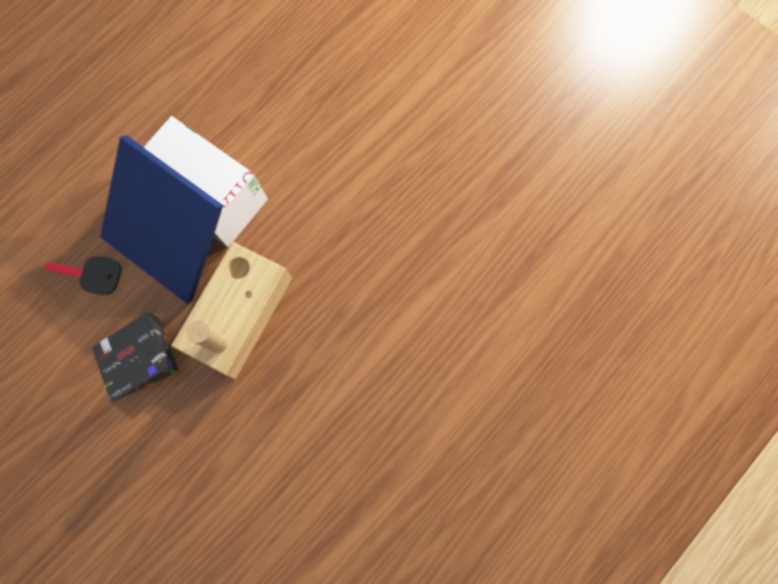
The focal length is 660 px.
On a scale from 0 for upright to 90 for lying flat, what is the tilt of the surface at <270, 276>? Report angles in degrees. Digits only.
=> 90
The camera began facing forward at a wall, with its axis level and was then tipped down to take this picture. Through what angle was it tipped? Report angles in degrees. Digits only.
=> 76
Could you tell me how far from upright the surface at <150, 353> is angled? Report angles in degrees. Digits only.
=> 67
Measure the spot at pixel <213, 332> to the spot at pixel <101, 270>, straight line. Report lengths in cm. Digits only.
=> 13
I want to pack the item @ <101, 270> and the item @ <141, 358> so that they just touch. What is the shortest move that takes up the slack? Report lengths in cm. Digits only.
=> 3
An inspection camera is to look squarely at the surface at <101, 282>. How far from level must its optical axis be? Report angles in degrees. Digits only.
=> 89
